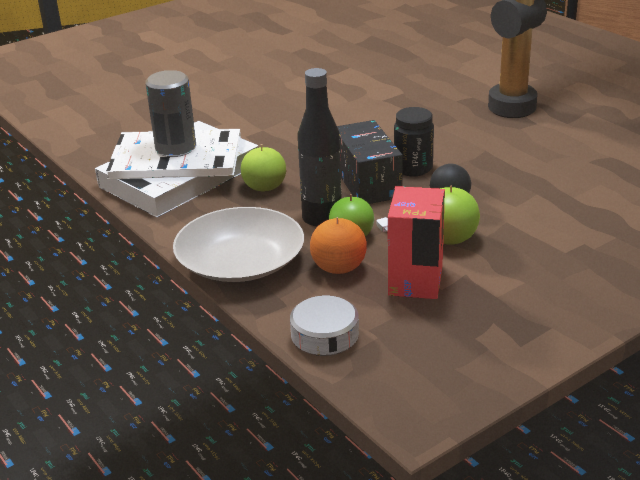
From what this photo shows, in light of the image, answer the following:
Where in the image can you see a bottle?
[318,152]

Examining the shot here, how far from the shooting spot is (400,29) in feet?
6.951

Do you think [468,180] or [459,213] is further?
[468,180]

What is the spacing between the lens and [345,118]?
1761 mm

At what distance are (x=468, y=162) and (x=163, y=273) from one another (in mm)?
1533

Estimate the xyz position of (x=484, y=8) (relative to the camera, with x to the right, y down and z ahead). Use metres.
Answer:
(0.367, -0.517, 2.207)

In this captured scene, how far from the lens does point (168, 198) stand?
1.503m

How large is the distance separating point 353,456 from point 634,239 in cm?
108.2

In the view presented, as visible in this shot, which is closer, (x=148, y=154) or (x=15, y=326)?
(x=148, y=154)

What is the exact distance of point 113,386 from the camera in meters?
2.522

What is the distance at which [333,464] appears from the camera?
226.2cm

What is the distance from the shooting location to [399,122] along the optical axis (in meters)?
1.532

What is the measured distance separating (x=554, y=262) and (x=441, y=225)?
0.193 meters

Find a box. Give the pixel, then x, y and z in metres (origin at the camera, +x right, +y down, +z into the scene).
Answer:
(415,242), at (0.121, 0.003, 1.251)

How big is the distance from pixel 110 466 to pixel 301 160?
1.173 metres

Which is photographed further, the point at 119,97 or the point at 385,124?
the point at 119,97

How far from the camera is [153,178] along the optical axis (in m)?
1.529

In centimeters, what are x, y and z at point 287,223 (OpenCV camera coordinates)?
(-4.7, -2.4, 141.4)

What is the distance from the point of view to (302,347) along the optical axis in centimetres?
120.5
